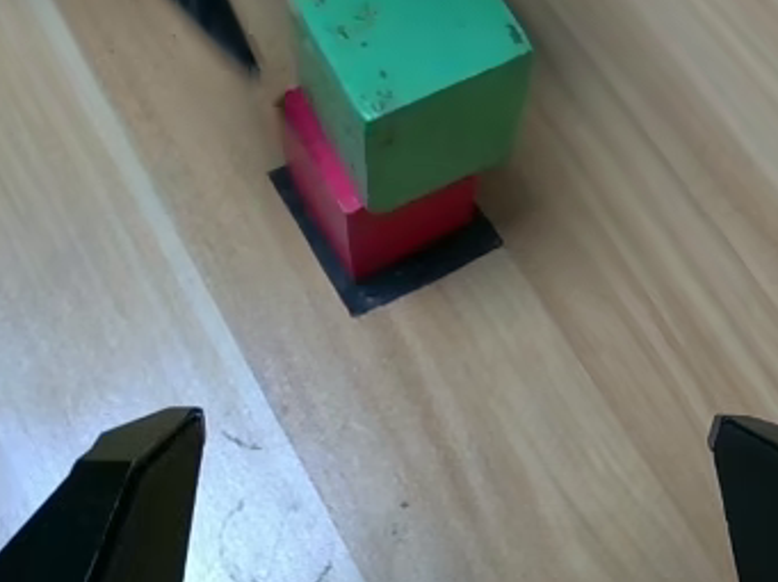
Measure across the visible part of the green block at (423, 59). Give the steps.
Physical size ≈ 4.9 cm
Edges: (315, 106), (514, 20)
Apparent size = √((514 - 315)² + (106 - 20)²) = 217 px
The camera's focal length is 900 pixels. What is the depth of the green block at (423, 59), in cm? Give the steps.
Depth = focal length × physical size / apparent size = 900 × 4.9 / 217 = 20.3 cm
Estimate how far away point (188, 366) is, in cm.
24.6
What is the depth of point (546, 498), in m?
0.23
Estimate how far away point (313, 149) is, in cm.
22.4
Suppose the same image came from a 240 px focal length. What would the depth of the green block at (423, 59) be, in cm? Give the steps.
Depth = focal length × physical size / apparent size = 240 × 4.9 / 217 = 5.4 cm
